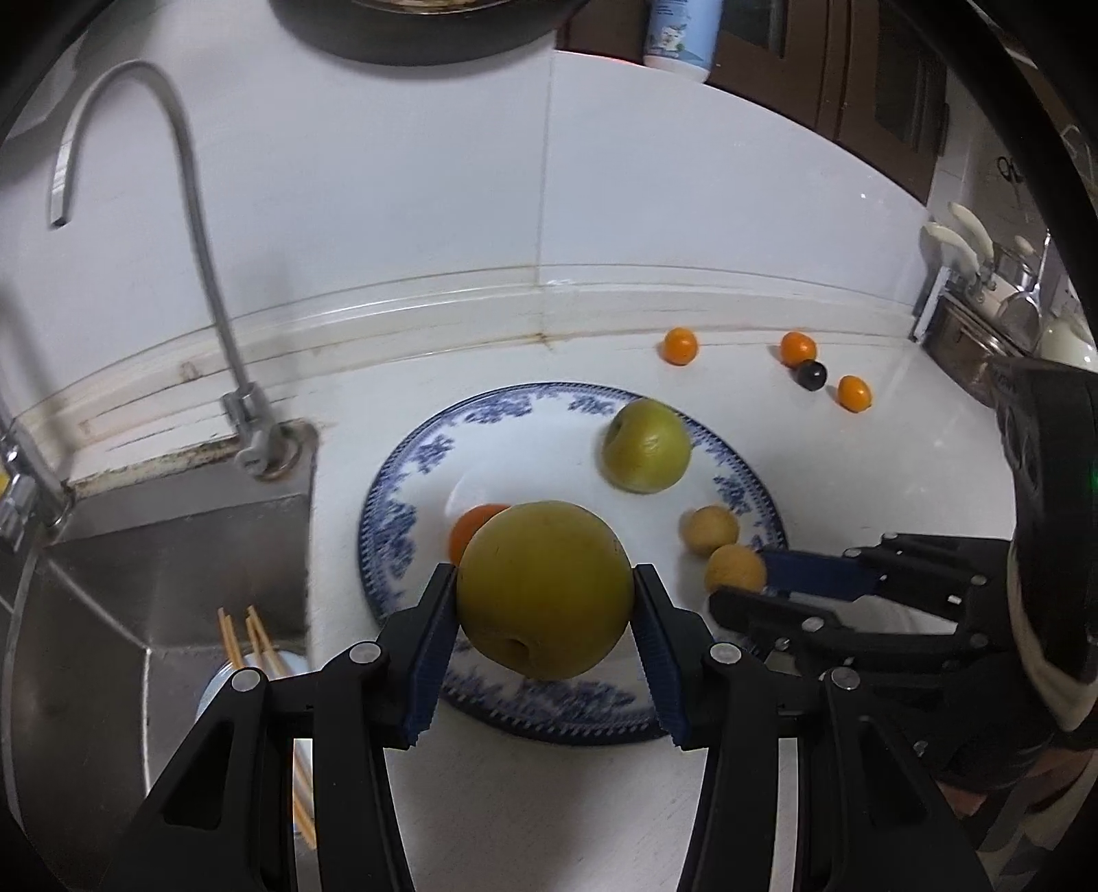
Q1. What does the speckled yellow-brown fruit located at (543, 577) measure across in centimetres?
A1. About 4.6 cm

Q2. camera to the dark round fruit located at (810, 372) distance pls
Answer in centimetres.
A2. About 32.6 cm

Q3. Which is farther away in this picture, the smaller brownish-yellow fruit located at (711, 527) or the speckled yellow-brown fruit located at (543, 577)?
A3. The smaller brownish-yellow fruit

